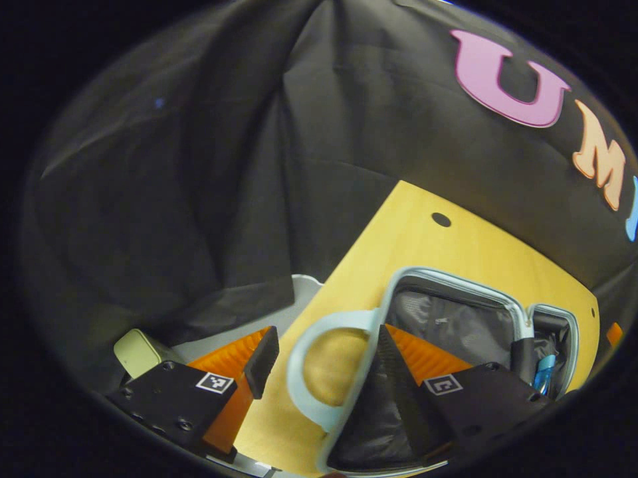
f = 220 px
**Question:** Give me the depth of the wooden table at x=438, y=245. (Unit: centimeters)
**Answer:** I'd estimate 37.0 centimeters.

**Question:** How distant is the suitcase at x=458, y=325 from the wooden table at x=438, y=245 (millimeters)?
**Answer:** My estimate is 211 millimeters.

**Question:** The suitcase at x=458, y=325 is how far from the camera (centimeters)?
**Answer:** Looks like 19.9 centimeters.

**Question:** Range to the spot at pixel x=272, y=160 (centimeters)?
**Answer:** That's 53.7 centimeters.

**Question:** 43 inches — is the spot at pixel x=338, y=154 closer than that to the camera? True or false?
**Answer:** True

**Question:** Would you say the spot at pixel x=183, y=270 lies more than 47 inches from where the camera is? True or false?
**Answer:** False

